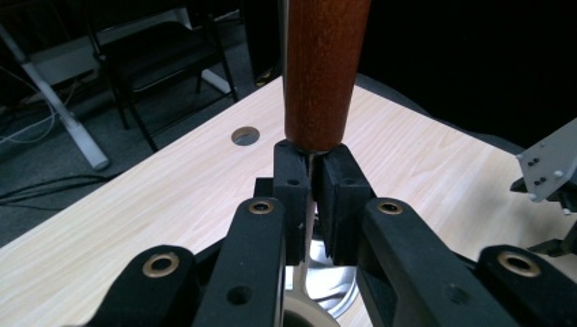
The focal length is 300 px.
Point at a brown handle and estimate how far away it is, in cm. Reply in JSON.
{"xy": [325, 23], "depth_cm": 7.3}
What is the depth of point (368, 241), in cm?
7.8
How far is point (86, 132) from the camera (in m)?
1.44
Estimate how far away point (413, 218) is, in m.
0.07
